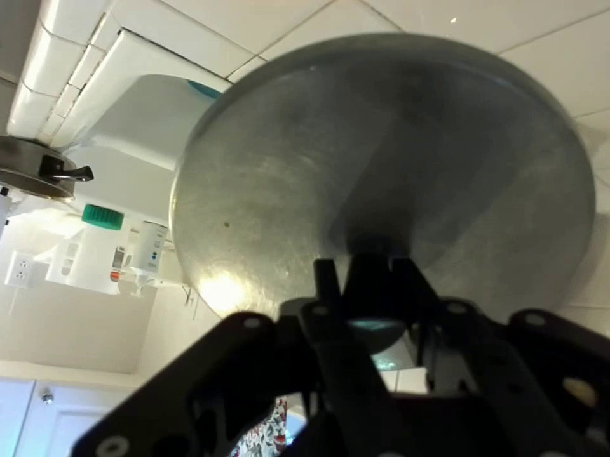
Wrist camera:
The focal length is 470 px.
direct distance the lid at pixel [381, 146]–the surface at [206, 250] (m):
0.083
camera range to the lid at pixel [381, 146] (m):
0.153
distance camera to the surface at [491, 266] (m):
0.178
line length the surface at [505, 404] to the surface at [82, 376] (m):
2.103
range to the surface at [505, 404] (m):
0.085
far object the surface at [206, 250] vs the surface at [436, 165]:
surface at [206, 250]
